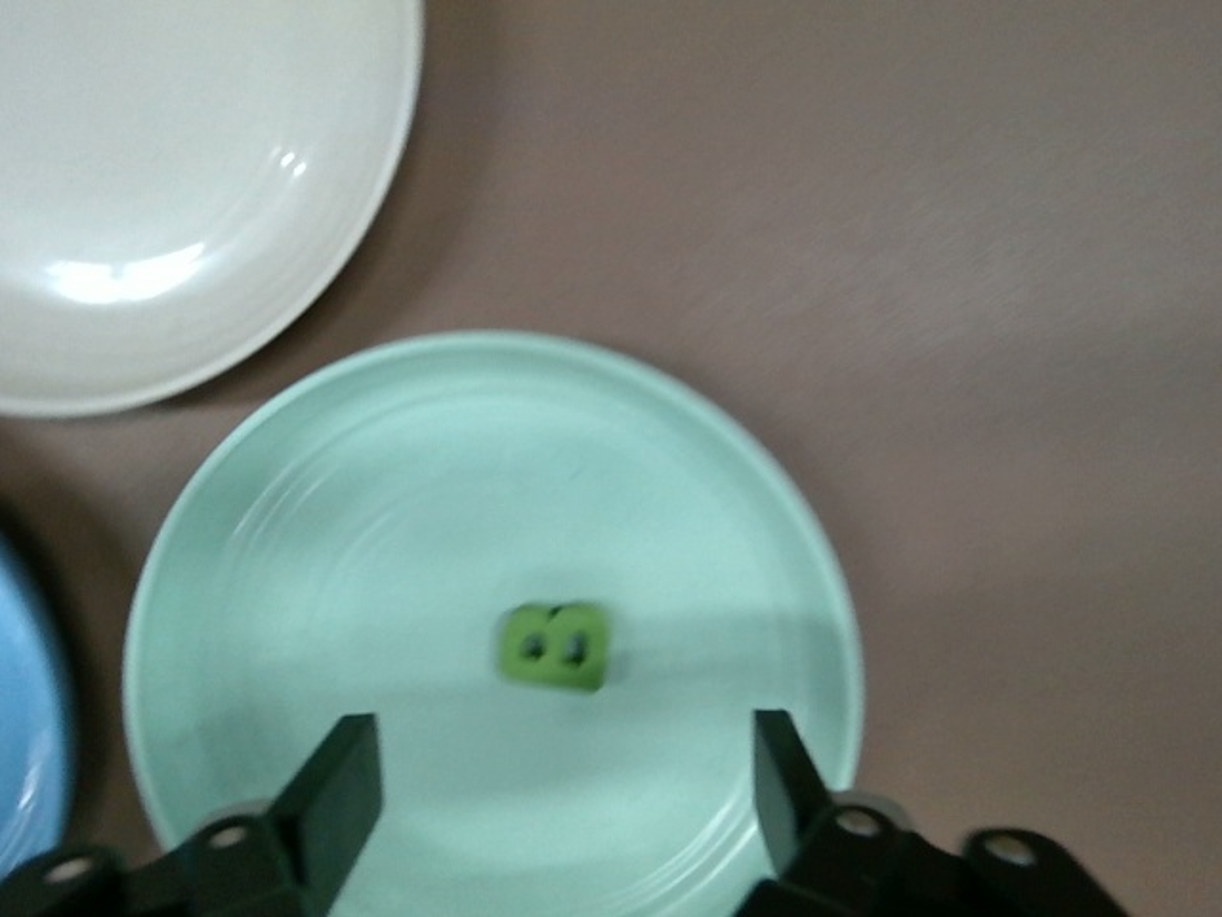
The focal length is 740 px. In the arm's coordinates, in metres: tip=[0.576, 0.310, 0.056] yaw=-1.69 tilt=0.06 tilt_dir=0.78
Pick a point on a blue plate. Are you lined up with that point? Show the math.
Blue plate: pixel (35, 734)
Where the gripper would land: (583, 653)
Error right in the picture ≈ -0.162 m
Error up in the picture ≈ -0.022 m
Picture right, in the arm's axes = (cos(yaw), sin(yaw)) = (cos(-1.69), sin(-1.69)) = (-0.119, -0.993)
Picture up, in the arm's axes = (-sin(yaw), cos(yaw)) = (0.993, -0.119)
Move = error right * picture right + error up * picture up = -0.162 * (-0.119, -0.993) + (-0.022) * (0.993, -0.119) = (-0.003, 0.163) m
New position = tip + move = (0.576, 0.310) + (-0.003, 0.163) = (0.573, 0.473) m
Distance to move = sqrt((-0.003)^2 + 0.163^2) = 0.163 m
Lined up (within 0.02 m)? 0.163 >= 0.02, so no
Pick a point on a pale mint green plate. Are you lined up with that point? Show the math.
Pale mint green plate: pixel (434, 486)
Where the gripper would land: (583, 653)
Error right in the picture ≈ -0.044 m
Error up in the picture ≈ 0.049 m
Picture right, in the arm's axes = (cos(yaw), sin(yaw)) = (cos(-1.69), sin(-1.69)) = (-0.119, -0.993)
Picture up, in the arm's axes = (-sin(yaw), cos(yaw)) = (0.993, -0.119)
Move = error right * picture right + error up * picture up = -0.044 * (-0.119, -0.993) + 0.049 * (0.993, -0.119) = (0.054, 0.038) m
New position = tip + move = (0.576, 0.310) + (0.054, 0.038) = (0.630, 0.348) m
Distance to move = sqrt(0.054^2 + 0.038^2) = 0.066 m
Lined up (within 0.02 m)? 0.066 >= 0.02, so no
